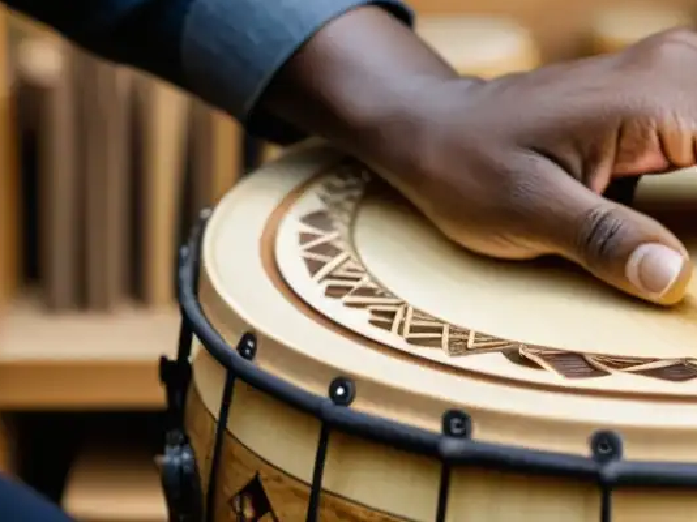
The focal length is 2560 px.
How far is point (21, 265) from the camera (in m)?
1.55
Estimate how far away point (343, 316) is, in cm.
98.9
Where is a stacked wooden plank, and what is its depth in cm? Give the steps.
Pixel: (111, 174)
Edge pixels: (88, 54), (135, 302)
Size in the image = √((135 - 88)² + (302 - 54)²) = 252 px
Real size ≈ 15.0 cm
Distance from the camera = focal length × real size / size in the image = 2560 × 15.0 / 252 = 152.4 cm
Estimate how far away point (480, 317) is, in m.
0.99
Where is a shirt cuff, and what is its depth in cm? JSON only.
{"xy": [270, 13], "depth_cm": 111.3}
